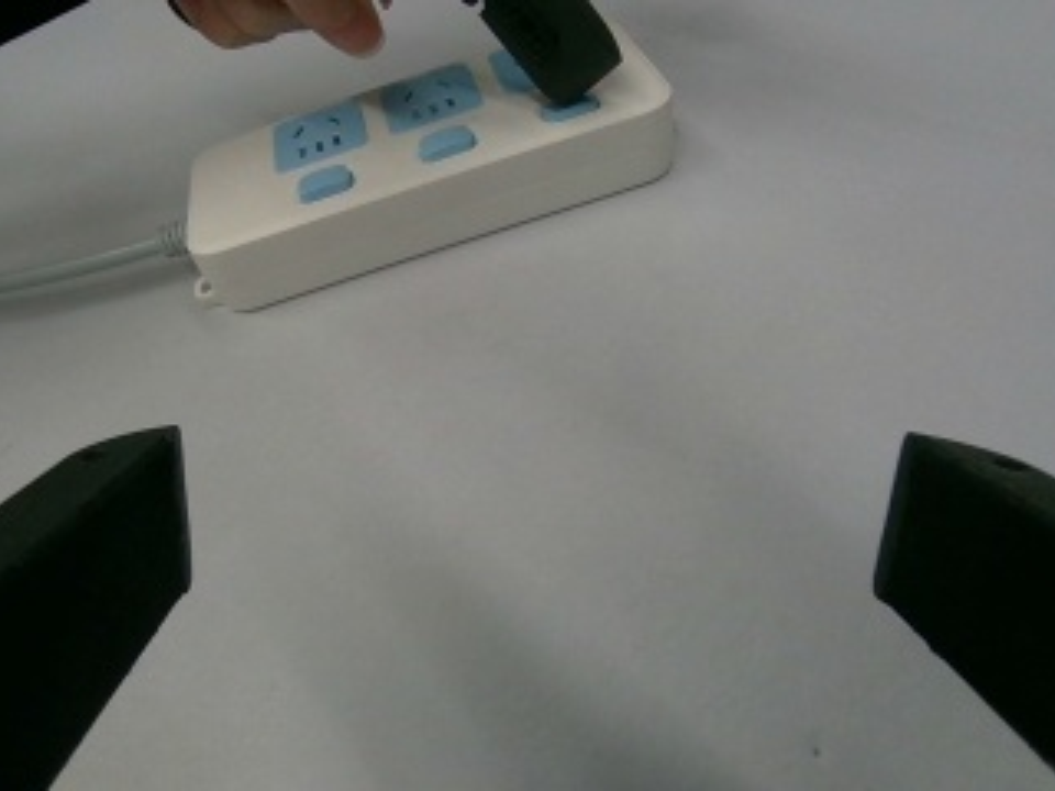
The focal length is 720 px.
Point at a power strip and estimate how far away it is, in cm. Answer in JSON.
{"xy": [420, 163], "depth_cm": 23.1}
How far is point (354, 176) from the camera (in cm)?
23.5
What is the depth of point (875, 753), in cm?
13.0
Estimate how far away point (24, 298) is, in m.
0.291
